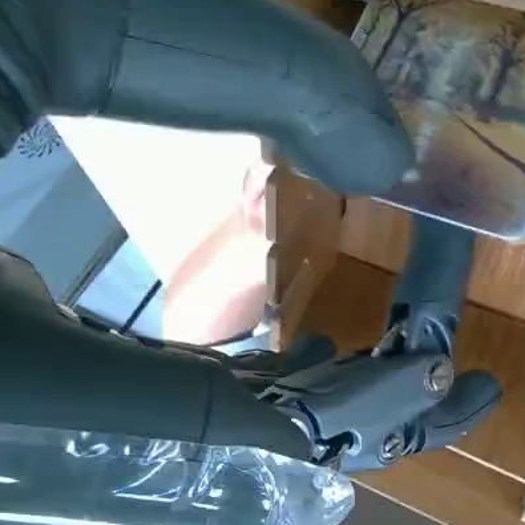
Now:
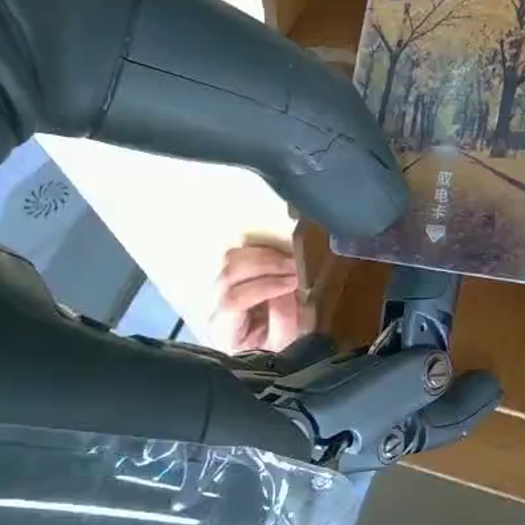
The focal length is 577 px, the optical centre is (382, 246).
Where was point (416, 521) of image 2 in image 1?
[355, 521]
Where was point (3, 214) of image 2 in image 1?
out of view
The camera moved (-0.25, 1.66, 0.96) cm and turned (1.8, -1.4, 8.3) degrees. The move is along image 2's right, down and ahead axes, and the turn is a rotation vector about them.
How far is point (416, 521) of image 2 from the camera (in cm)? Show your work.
Match in image 1: (355, 521)
Lens distortion: small
Without the rotation = (355, 521) rotated by (-1.8, 1.4, -8.3) degrees = (411, 544)
Disparity in y = 544 - 521 = 23 px
Pixels from centre = 544 - 246 = 298 px
Depth = (focal length × move down - pixels from centre × move ahead) / disparity = (577 × 1.66 - 298 × 0.96) / 23 = (957.82 - 286.08) / 23 = 671.74 / 23 = 29.2 cm
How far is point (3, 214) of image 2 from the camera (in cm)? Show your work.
Match in image 1: out of view, so can't triangulate
Depth ≈ 110.8 cm
